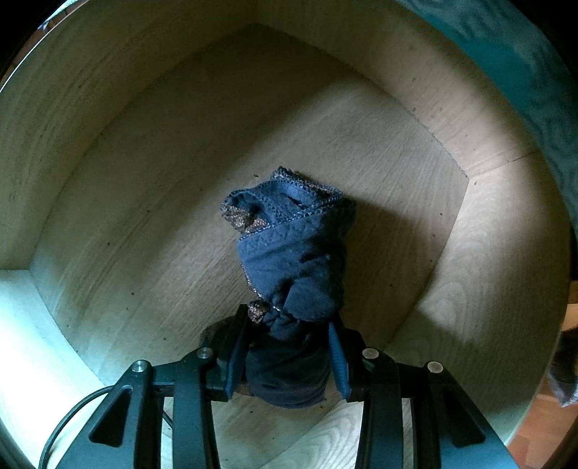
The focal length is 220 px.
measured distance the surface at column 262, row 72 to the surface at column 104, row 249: 0.187 m.
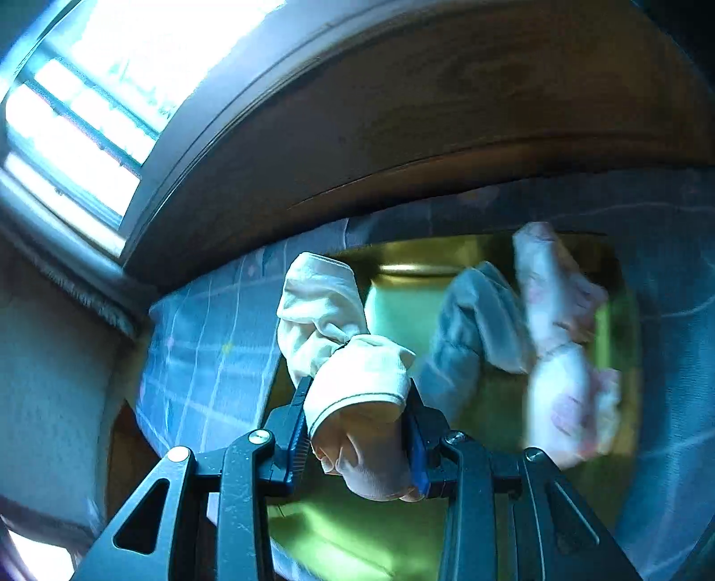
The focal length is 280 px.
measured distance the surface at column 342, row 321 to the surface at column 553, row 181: 0.276 m.
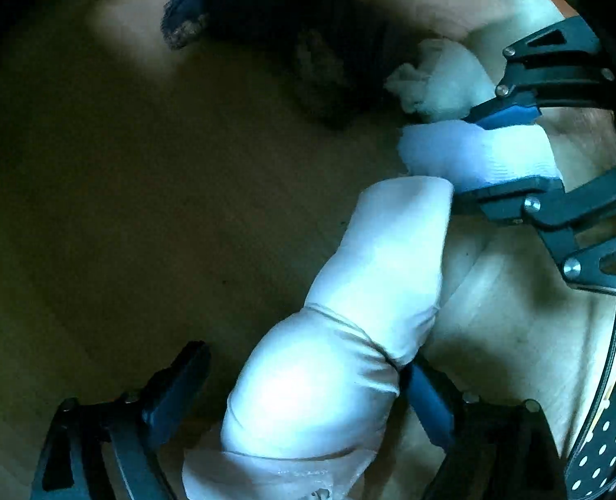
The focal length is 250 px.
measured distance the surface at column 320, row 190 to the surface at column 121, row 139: 0.110 m.
